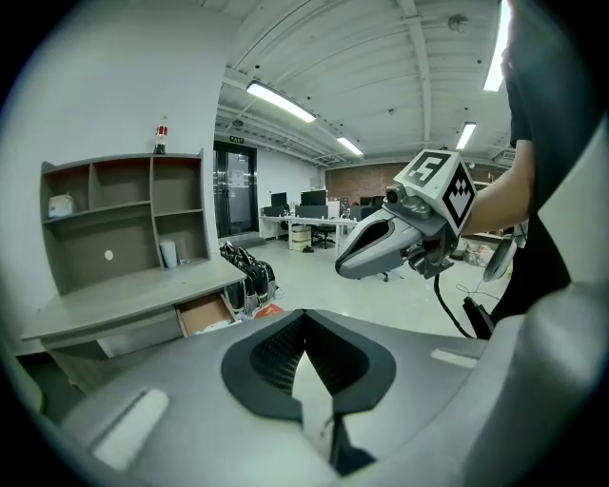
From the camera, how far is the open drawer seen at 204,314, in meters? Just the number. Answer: 0.48
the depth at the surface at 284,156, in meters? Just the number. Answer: 4.22
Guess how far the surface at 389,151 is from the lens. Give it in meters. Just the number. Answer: 3.77
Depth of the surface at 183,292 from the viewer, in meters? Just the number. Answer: 0.40
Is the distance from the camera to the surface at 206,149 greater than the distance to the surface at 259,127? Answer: nope
